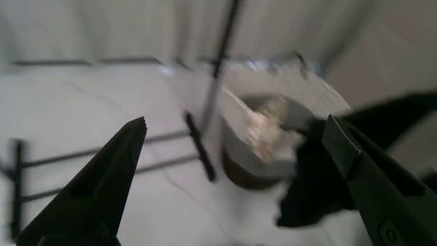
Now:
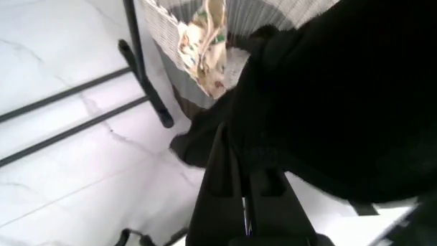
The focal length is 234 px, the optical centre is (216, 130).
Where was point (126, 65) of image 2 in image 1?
[186, 129]
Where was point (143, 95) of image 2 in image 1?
[196, 154]
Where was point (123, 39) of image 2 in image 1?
[188, 110]
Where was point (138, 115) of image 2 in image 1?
[189, 169]
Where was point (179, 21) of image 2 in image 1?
[248, 109]
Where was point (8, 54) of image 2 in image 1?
[108, 109]
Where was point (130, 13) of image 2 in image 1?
[211, 98]
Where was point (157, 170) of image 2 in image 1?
[199, 215]
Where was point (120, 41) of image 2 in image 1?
[185, 111]
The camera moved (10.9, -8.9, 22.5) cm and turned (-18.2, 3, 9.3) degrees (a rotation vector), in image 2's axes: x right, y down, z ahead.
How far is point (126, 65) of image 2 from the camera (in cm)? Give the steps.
Same point in image 1: (186, 129)
Lens distortion: small
Corrected for the turn = (186, 129) rotated by (18.2, -3, -9.3) degrees = (166, 58)
Parallax in x = 166 - 126 = 40 px
Pixels from centre = 166 - 216 = -50 px
Depth = (focal length * move right - pixels from centre * move ahead) / parallax = (234 * 10.9 - (-50) * 22.5) / 40 = (2550.6 - (-1125)) / 40 = 3675.6 / 40 = 91.9 cm
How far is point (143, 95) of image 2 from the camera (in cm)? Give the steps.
Same point in image 1: (196, 154)
Lens distortion: small
Corrected for the turn = (196, 154) rotated by (18.2, -3, -9.3) degrees = (181, 83)
Parallax in x = 181 - 143 = 38 px
Pixels from centre = 181 - 216 = -35 px
Depth = (focal length * move right - pixels from centre * move ahead) / parallax = (234 * 10.9 - (-35) * 22.5) / 38 = (2550.6 - (-787.5)) / 38 = 3338.1 / 38 = 87.8 cm
